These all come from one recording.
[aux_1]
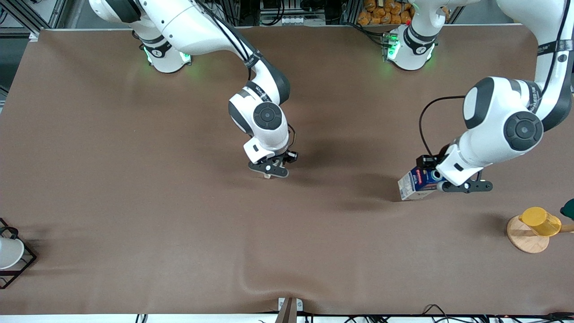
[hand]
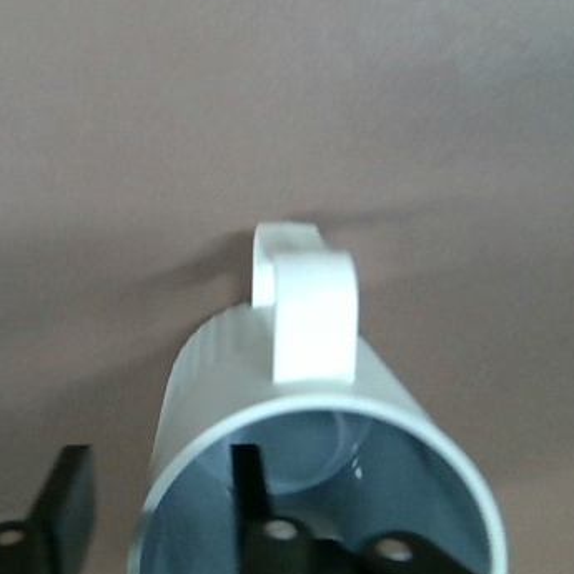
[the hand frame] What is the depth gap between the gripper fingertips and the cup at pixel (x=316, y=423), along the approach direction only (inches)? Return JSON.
{"value_in": 1.9}

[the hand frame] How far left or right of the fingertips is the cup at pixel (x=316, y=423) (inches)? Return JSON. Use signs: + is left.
{"left_in": -1.9}

